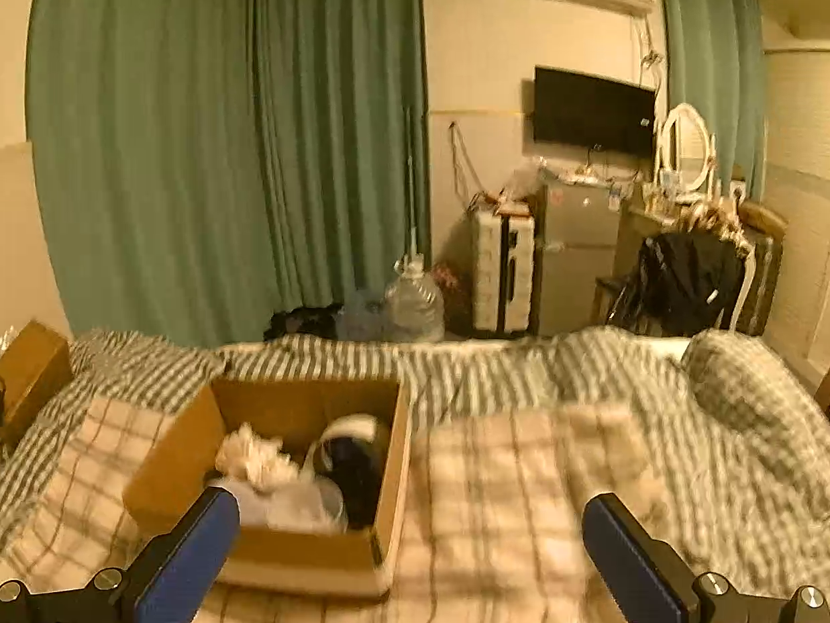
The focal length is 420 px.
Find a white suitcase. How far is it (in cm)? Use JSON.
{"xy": [504, 242], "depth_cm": 179.3}
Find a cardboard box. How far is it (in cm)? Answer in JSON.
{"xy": [354, 562], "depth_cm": 26.3}
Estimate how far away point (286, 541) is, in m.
0.253
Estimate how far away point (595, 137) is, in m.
1.820
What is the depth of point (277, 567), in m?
0.273
